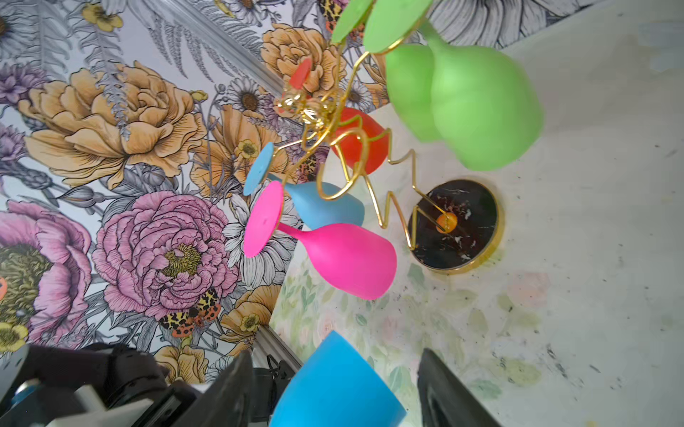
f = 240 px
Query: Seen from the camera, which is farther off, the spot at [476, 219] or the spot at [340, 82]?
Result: The spot at [340, 82].
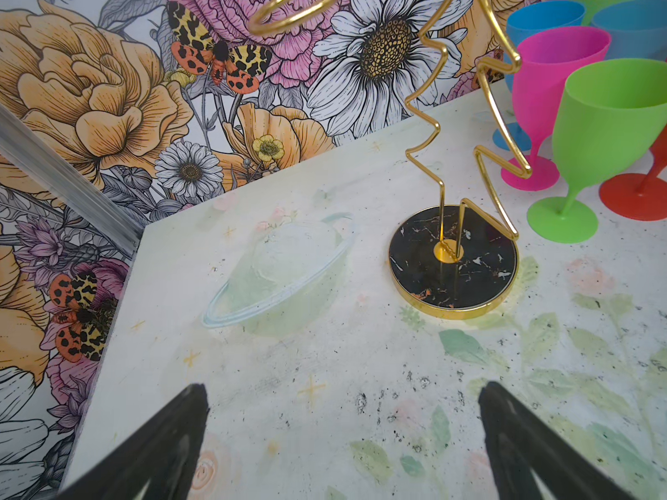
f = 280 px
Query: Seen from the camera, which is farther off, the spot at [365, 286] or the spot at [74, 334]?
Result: The spot at [74, 334].
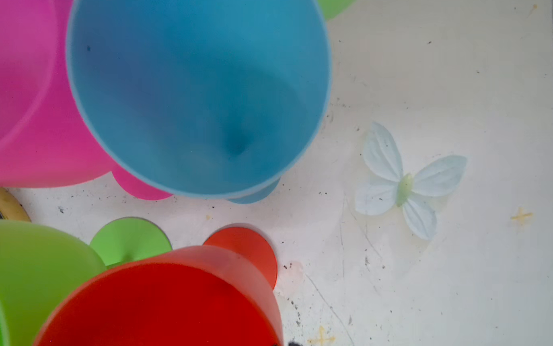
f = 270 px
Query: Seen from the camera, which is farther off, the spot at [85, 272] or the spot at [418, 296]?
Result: The spot at [418, 296].
